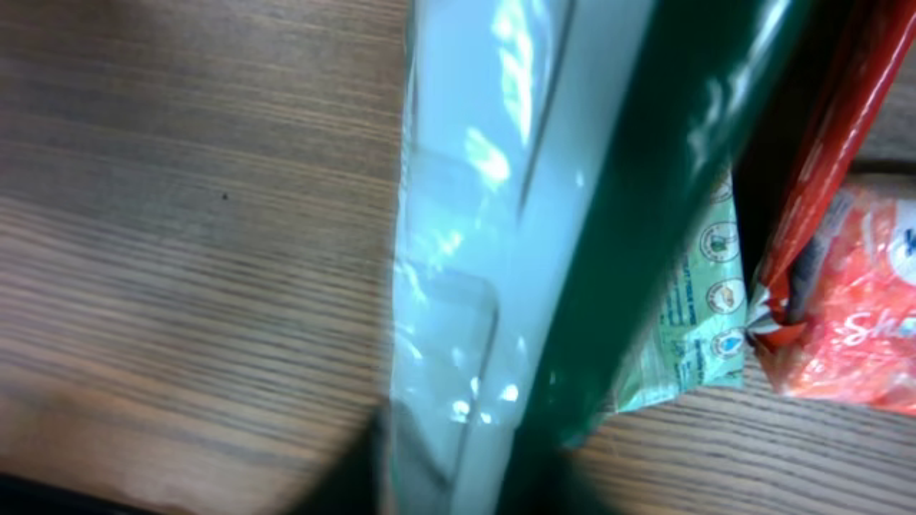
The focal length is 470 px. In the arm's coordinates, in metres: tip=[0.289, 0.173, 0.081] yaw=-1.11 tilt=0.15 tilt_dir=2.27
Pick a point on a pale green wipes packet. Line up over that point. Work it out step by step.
Pale green wipes packet: pixel (689, 355)
Where the gripper would land: (489, 240)
Gap right in the picture ≈ 0.062 m
Gap up in the picture ≈ -0.012 m
Picture right, in the arm's axes = (cos(yaw), sin(yaw)) = (cos(-1.11), sin(-1.11)) = (0.445, -0.896)
Picture up, in the arm's axes = (-sin(yaw), cos(yaw)) = (0.896, 0.445)
Move = gap right × picture right + gap up × picture up = 0.062 × (0.445, -0.896) + (-0.012) × (0.896, 0.445) = (0.017, -0.061) m
Target = tip + move = (0.289, 0.173) + (0.017, -0.061) = (0.306, 0.112) m
Length of the move = √(0.017² + (-0.061)²) = 0.063 m
Lined up before the move (within 0.02 m)? 0.063 ≥ 0.02, so no
